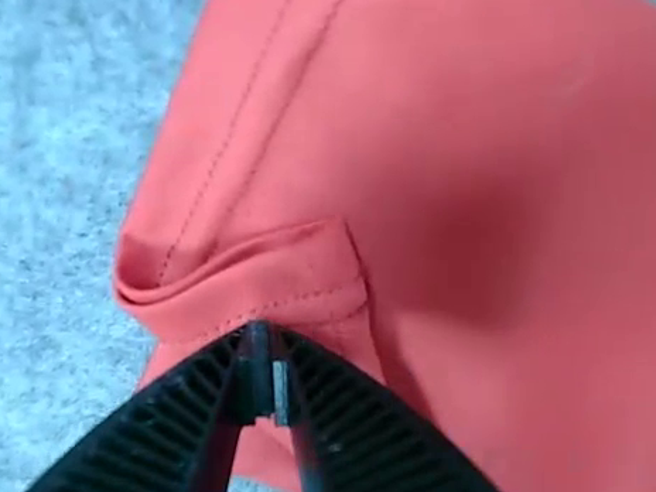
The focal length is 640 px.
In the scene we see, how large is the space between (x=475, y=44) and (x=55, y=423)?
13.2 centimetres

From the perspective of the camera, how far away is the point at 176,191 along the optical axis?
12.0 centimetres

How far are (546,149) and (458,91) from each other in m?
0.02

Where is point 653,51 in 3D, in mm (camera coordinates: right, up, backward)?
(55, 33, -112)

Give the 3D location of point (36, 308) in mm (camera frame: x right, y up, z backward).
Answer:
(-65, -14, -142)

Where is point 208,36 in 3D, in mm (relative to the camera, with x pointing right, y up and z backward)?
(-20, 36, -108)

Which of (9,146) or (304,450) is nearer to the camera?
(304,450)

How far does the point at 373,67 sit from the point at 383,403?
0.06 metres

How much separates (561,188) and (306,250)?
50mm

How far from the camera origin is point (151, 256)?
12.6 cm

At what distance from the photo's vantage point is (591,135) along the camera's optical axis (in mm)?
118

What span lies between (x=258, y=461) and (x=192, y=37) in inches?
3.98

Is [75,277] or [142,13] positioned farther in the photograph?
[75,277]

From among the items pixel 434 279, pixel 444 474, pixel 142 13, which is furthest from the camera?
pixel 434 279

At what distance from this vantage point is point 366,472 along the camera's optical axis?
0.293ft

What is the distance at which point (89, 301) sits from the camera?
0.464 feet

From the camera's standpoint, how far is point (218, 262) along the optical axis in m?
0.13

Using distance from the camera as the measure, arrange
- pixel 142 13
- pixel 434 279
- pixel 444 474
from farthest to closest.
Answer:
pixel 434 279 > pixel 142 13 > pixel 444 474

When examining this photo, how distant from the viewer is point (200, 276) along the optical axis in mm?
127

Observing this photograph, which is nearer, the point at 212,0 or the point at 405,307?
the point at 212,0

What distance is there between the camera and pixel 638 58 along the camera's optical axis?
11.2 cm

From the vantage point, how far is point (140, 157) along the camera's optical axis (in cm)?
12.4
